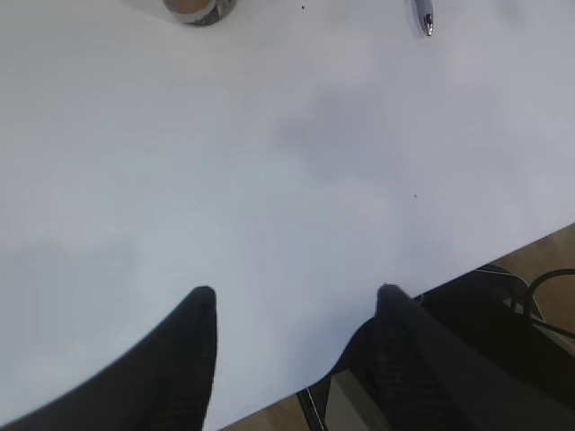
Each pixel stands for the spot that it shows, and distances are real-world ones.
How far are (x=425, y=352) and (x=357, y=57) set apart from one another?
31.3 centimetres

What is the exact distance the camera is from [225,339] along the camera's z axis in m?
0.324

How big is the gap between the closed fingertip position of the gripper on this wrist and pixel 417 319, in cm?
3.5

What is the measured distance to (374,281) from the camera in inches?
13.19

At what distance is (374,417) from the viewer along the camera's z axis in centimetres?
63.7

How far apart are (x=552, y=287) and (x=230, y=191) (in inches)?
42.63

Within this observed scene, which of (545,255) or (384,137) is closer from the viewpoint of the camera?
(384,137)

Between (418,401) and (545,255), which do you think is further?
(545,255)

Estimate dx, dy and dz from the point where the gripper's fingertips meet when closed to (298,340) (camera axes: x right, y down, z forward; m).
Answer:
(0.005, 0.071, 0.206)

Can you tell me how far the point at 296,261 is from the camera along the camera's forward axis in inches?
13.16

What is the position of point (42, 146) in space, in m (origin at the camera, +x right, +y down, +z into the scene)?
(-0.186, -0.041, 0.338)

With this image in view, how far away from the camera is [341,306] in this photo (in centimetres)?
33.1

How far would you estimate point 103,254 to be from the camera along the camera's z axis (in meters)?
0.328

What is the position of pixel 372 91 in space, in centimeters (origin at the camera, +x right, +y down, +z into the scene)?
(6.8, -8.9, 35.7)

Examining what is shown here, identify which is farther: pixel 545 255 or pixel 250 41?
pixel 545 255

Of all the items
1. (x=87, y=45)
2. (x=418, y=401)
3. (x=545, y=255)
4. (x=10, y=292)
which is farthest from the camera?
(x=545, y=255)

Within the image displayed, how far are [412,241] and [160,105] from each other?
223 mm

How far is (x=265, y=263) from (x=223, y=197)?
6.0cm

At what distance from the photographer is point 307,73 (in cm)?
35.7

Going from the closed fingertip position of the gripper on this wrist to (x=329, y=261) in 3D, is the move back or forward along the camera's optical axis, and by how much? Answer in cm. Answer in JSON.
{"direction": "forward", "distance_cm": 21.5}

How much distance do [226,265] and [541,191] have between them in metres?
0.253

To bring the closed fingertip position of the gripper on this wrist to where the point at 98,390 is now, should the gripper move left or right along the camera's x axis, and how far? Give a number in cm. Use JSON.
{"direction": "left", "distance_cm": 3.3}

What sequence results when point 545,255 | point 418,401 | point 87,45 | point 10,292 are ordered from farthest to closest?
point 545,255, point 87,45, point 10,292, point 418,401

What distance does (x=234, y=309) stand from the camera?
327mm

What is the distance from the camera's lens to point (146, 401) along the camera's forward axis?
69 mm

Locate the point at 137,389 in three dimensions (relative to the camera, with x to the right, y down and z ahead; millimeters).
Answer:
(-24, 31, 73)

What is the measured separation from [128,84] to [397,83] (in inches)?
8.39
